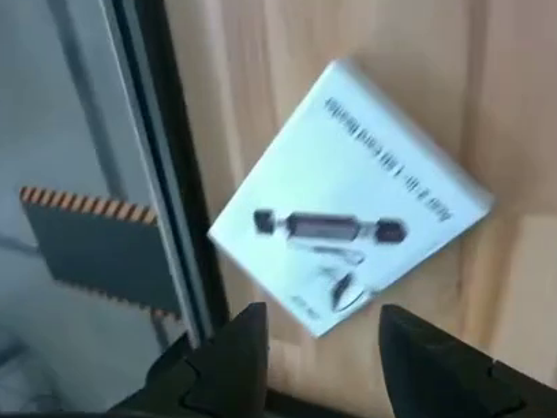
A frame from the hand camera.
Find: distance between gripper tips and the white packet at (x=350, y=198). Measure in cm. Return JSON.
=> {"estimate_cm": 9.1}
